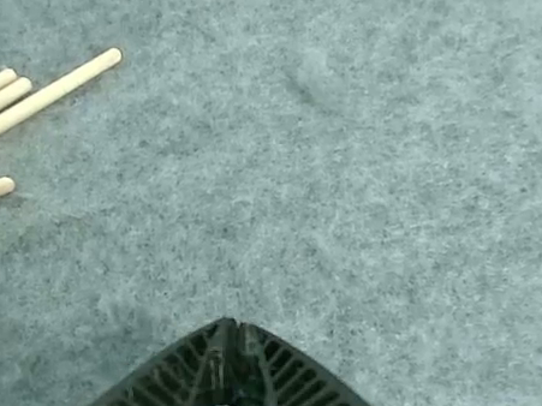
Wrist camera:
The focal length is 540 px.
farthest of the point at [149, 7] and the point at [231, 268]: point at [149, 7]
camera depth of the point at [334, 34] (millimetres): 212
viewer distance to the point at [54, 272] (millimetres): 173
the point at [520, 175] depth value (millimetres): 179
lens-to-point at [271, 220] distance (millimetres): 177
